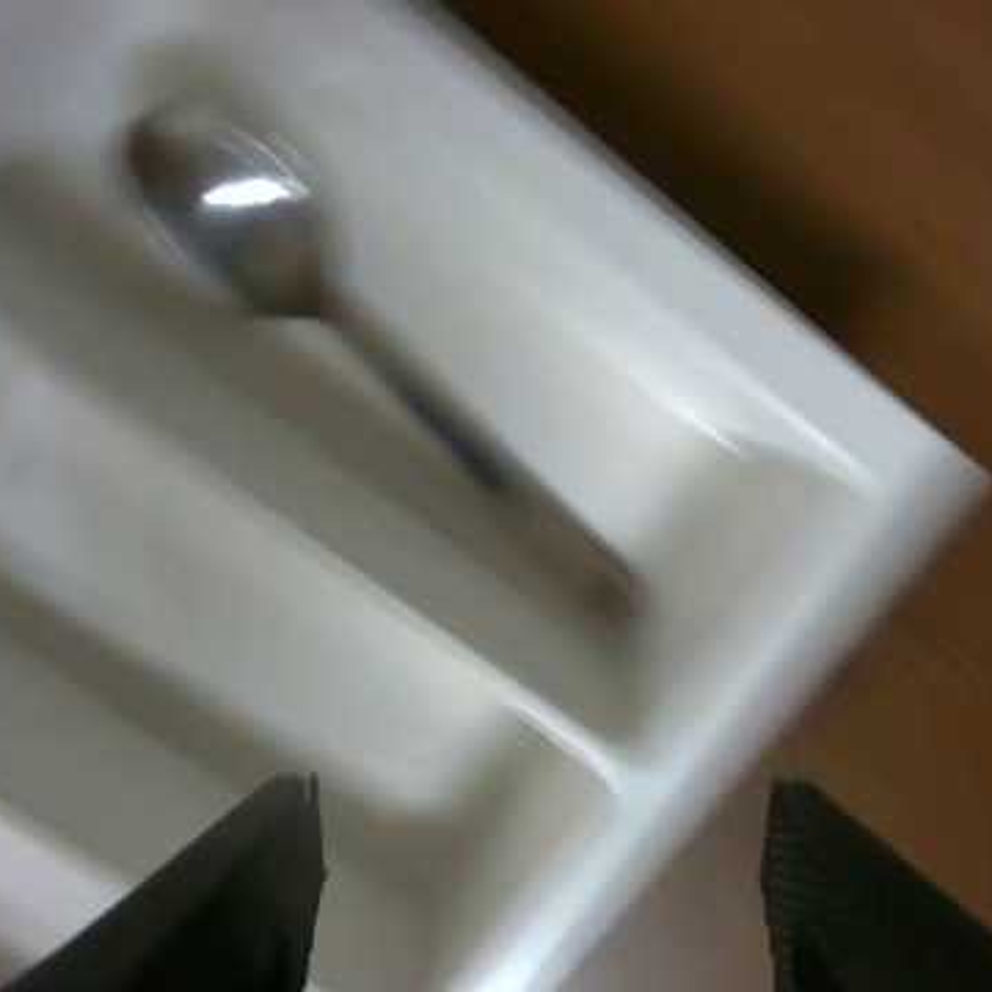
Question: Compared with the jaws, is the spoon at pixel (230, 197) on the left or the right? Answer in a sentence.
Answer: That's left.

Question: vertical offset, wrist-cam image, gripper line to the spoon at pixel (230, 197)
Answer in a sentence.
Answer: Jog 0.043 m up.

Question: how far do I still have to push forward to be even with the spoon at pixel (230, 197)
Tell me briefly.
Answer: 0.186 m forward.

